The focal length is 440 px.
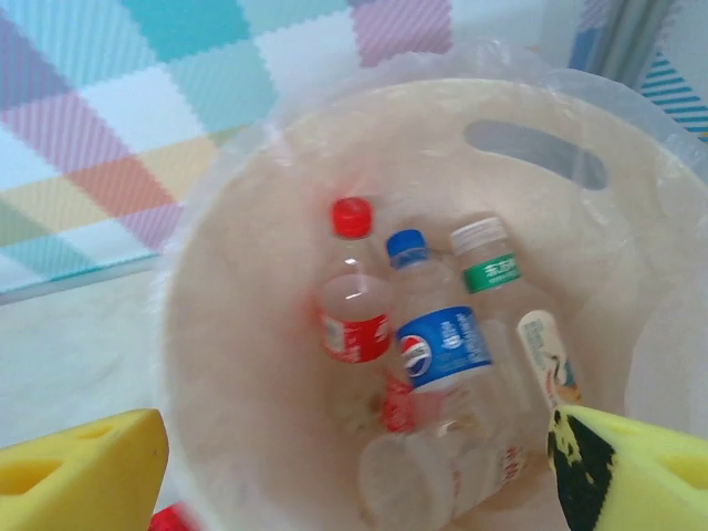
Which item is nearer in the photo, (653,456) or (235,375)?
(653,456)

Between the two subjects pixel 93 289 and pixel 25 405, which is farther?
pixel 93 289

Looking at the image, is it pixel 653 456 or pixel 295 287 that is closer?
pixel 653 456

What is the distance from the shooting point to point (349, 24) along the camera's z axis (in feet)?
1.26

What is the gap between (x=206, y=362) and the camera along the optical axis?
8.98 inches

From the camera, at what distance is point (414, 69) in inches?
9.90

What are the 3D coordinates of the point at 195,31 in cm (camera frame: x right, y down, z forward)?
(-13.1, -20.1, 36.8)

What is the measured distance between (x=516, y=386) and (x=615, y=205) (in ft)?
0.45

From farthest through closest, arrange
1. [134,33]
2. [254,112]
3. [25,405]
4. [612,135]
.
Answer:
[25,405] → [254,112] → [134,33] → [612,135]

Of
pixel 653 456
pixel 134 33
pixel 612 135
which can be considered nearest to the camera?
pixel 653 456

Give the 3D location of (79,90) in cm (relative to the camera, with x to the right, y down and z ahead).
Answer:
(-24.9, -16.3, 39.7)

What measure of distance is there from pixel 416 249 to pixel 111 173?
36.9 centimetres

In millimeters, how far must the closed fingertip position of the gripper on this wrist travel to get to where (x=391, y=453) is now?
220

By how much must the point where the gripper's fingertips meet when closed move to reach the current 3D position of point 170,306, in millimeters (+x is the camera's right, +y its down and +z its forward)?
(-90, -15, 122)

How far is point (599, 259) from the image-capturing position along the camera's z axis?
265 mm

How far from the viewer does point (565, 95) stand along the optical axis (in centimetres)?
22.0

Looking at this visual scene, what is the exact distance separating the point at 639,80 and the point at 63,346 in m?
0.75

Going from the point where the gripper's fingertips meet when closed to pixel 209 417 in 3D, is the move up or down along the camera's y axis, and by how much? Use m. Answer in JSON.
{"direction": "down", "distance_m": 0.037}

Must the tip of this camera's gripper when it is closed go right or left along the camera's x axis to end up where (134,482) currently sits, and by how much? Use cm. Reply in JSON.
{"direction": "left", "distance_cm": 4.2}

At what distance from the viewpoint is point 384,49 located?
1.342ft

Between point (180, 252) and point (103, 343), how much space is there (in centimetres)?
43.2

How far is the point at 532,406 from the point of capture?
29.7 cm

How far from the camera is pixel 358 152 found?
27.8cm

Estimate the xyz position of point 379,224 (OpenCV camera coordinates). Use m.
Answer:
(0.024, -0.033, 0.332)

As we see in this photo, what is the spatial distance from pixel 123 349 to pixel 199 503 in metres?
0.45

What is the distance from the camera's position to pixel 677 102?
396 millimetres

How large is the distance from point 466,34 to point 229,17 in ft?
0.71
